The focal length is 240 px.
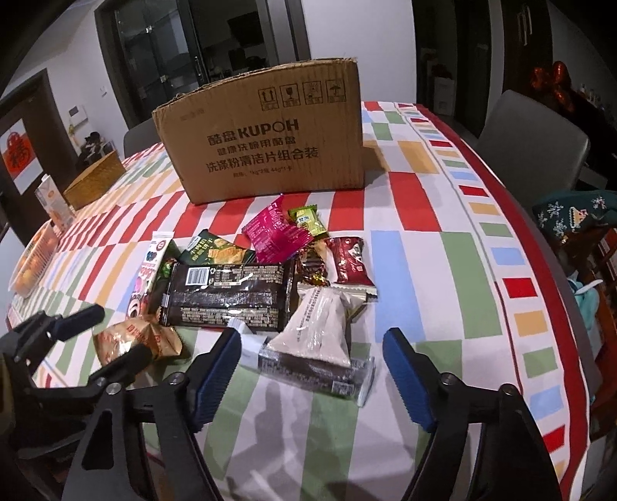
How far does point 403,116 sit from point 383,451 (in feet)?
1.95

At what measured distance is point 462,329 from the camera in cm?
14.9

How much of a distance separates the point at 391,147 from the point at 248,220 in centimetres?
25.5

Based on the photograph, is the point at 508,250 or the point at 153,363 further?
the point at 508,250

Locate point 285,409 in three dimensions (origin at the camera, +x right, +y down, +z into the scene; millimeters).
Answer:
(-17, 93, 134)

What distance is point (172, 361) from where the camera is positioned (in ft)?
0.54

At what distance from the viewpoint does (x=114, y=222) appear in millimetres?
346

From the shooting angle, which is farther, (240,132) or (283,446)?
(240,132)

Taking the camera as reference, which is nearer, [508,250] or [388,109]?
[508,250]

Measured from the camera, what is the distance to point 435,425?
53 mm

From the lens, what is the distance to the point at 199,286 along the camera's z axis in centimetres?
18.4

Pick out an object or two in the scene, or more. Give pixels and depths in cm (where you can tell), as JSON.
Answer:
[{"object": "big dark chocolate pack", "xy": [231, 297], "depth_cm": 17.6}, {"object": "woven basket", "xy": [95, 185]}, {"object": "carton", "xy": [54, 204]}, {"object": "brown cardboard box", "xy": [266, 131], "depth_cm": 21.3}, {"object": "white packet", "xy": [322, 328], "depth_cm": 13.6}, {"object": "pink packet", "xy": [276, 231], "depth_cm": 19.5}]

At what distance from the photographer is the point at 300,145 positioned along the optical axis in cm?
22.5

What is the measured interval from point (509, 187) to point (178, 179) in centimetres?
83.4

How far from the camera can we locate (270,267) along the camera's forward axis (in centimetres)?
18.5

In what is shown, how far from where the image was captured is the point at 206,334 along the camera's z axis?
0.580 ft

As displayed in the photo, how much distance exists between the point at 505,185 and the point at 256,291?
73.9 cm

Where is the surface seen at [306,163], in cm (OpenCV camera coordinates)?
(-0.6, -11.1, 24.3)
